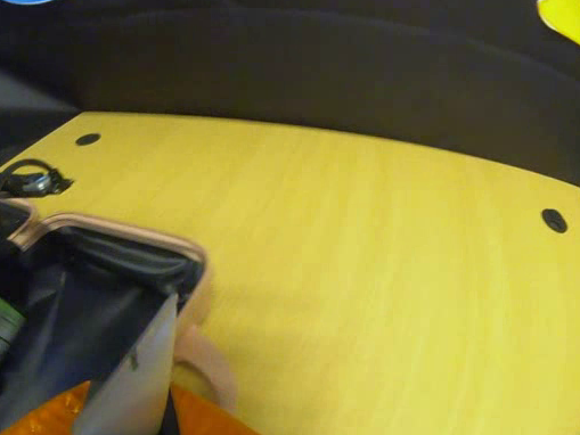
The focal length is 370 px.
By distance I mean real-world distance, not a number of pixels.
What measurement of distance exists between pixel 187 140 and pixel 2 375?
21.10 inches

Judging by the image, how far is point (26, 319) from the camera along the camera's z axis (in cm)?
31.3

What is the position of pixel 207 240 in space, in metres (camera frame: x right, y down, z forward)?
(-0.103, 0.033, 0.448)

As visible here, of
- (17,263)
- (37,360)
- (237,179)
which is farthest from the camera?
(237,179)

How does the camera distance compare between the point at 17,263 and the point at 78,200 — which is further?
the point at 78,200

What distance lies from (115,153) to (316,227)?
0.41 m

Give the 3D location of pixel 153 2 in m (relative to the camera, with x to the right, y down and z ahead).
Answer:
(-0.177, -0.405, 0.478)

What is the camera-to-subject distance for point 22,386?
24.8cm

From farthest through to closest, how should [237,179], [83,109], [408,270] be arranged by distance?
[83,109] > [237,179] > [408,270]

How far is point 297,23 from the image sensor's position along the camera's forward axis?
0.49 m

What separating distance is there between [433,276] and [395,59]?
1.154 feet

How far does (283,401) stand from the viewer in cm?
28.6

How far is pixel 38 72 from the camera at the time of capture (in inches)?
24.25

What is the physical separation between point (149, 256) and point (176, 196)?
20.2 cm

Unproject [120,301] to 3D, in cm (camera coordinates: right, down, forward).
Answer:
(-17.6, 10.4, 34.9)

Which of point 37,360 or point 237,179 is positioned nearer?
point 37,360

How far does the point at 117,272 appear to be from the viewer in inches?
14.19

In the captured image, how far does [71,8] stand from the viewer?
1.560 feet

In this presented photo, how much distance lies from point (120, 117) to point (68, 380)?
669 millimetres

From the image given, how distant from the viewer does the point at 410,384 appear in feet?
0.99

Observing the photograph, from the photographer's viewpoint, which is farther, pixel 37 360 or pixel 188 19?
pixel 188 19

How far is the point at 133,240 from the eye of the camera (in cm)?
33.9

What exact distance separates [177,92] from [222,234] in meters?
0.38
